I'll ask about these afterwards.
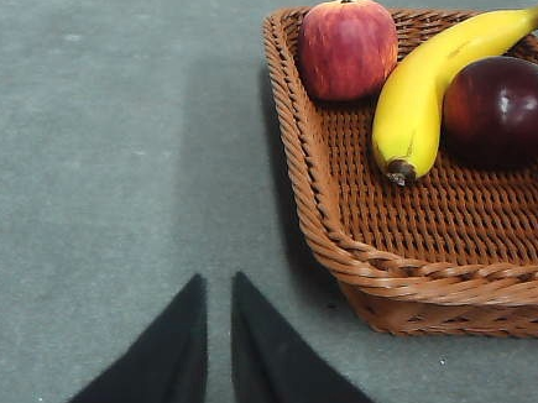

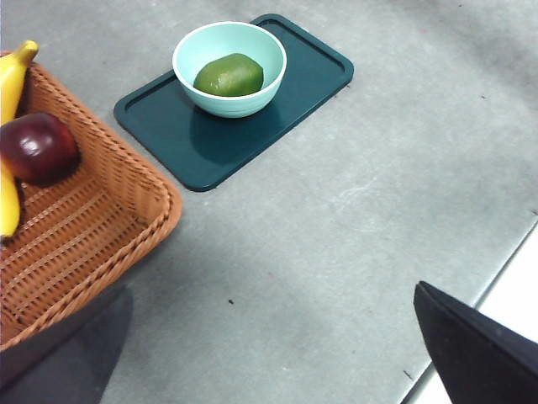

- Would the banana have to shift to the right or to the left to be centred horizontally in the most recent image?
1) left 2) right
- 2)
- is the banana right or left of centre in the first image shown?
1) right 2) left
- 1)
